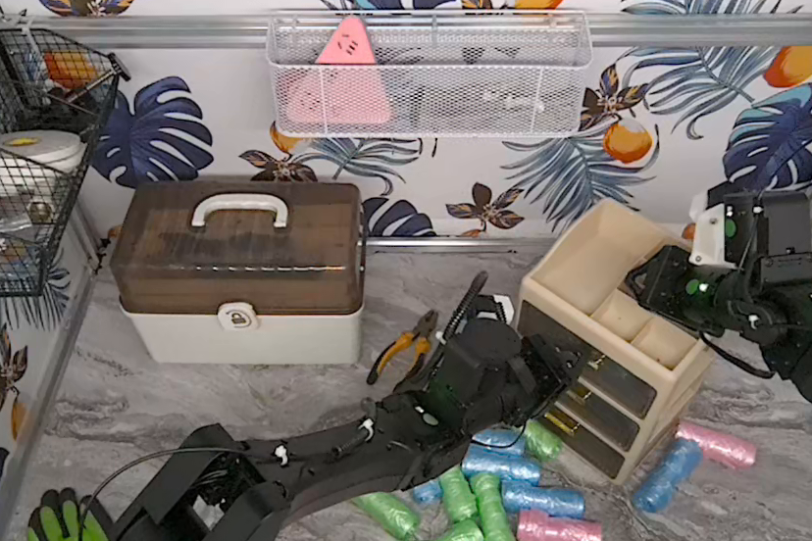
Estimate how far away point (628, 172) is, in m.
1.179
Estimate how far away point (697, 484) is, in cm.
96.7
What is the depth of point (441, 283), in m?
1.188
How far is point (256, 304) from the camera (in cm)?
96.1
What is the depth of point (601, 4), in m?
0.953
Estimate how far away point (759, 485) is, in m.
0.967
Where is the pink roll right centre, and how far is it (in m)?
(576, 539), 0.887 m
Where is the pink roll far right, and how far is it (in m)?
(725, 449), 0.967 m
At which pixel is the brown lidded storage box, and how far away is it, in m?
(199, 277), 0.975 m
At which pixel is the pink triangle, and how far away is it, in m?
(346, 92), 0.910 m
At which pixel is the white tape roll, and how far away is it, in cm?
(29, 155), 82.0 cm
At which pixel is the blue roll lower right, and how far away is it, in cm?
(517, 497), 91.8 cm
